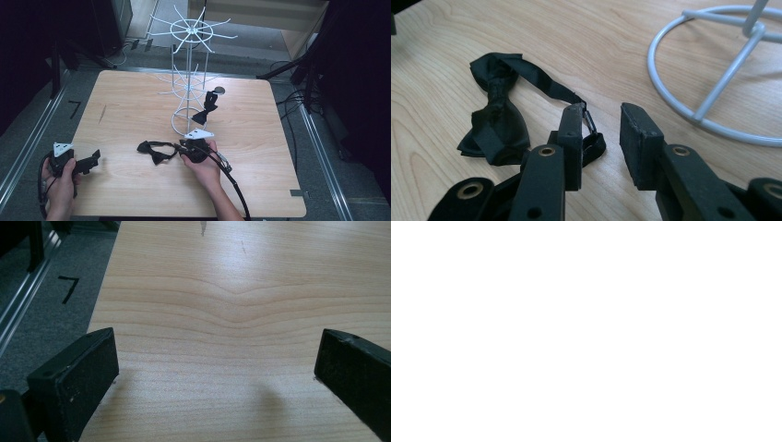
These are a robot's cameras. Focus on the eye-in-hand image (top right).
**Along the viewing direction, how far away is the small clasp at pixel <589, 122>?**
0.137 m

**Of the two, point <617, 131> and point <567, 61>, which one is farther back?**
point <567, 61>

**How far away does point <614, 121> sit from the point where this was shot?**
0.141 m

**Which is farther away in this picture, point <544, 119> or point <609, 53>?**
point <609, 53>

